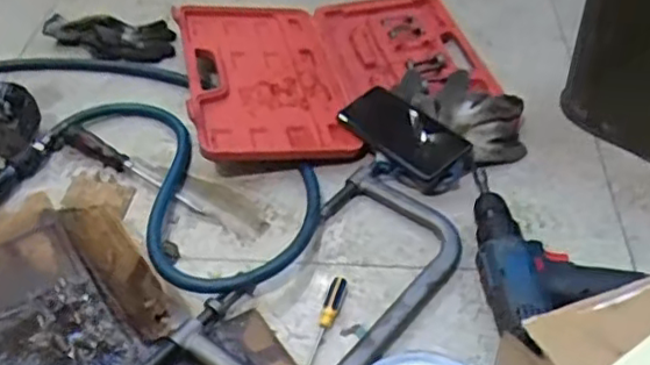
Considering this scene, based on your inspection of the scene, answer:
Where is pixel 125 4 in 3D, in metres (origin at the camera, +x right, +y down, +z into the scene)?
(-0.317, -0.283, 1.139)

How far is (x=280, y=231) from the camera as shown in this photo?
0.790m

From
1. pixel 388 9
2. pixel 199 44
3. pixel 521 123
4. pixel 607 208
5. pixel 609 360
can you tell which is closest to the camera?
pixel 609 360

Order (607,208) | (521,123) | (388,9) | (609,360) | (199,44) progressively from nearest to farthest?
1. (609,360)
2. (607,208)
3. (521,123)
4. (199,44)
5. (388,9)

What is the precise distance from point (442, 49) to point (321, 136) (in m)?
0.249

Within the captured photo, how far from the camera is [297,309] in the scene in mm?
718

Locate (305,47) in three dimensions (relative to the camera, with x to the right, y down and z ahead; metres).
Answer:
(-0.028, -0.192, 1.015)

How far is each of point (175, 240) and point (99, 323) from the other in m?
0.125

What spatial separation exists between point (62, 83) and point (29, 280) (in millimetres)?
351

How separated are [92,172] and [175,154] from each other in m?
0.099

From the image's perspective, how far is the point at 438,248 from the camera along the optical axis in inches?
30.10

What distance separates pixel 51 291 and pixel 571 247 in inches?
21.65

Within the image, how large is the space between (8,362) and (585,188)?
0.637m

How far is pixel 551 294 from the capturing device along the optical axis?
2.192 ft

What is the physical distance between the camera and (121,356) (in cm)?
67.9

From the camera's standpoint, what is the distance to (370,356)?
0.657m

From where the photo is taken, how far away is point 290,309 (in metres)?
0.717

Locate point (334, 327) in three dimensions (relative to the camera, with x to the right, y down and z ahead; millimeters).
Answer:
(9, 140, 696)

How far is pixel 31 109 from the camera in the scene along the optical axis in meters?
0.892

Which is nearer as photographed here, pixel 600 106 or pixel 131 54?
pixel 600 106

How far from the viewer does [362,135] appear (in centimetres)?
85.1

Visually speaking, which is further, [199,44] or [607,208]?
[199,44]

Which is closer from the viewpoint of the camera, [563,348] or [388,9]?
[563,348]
